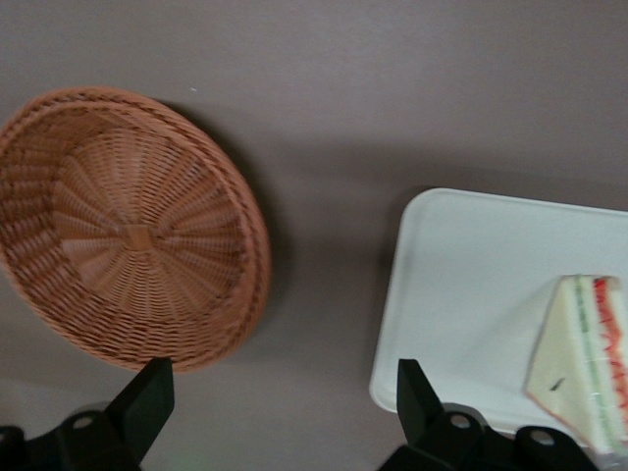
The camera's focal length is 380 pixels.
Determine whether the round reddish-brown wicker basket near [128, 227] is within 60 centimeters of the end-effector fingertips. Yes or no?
yes

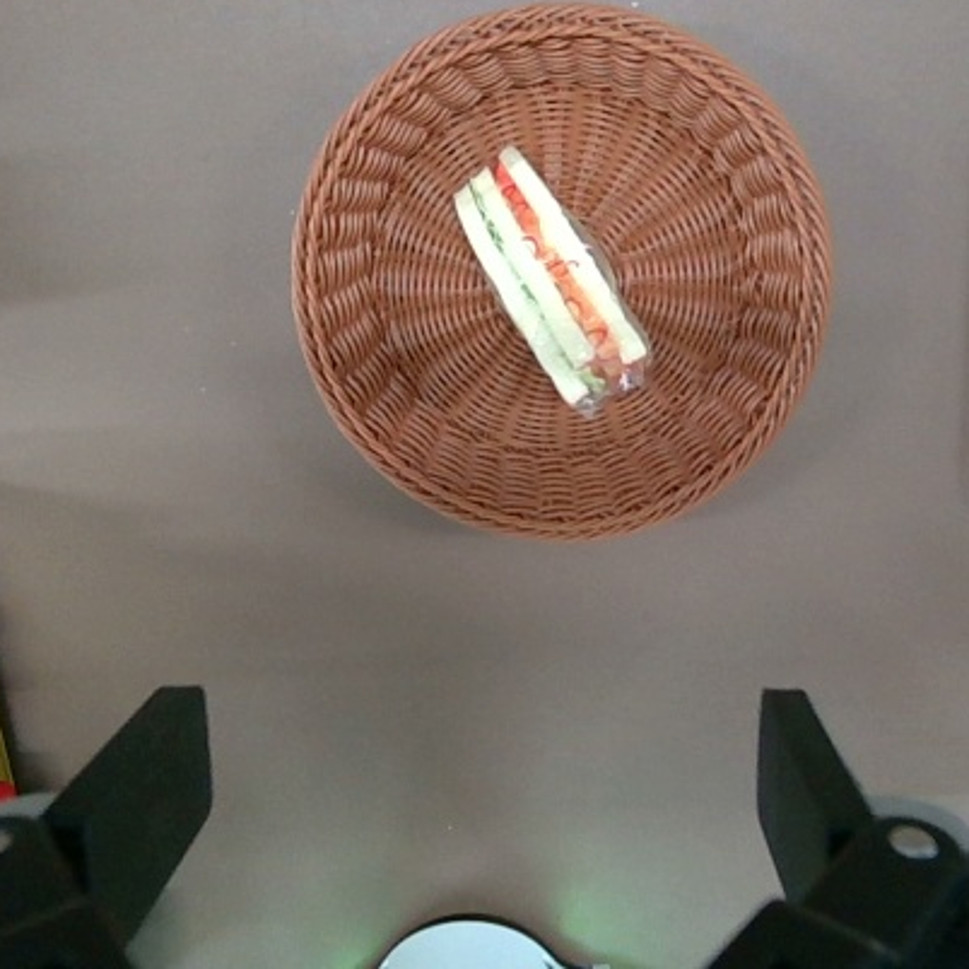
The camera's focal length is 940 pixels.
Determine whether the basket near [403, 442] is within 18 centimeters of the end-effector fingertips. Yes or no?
no

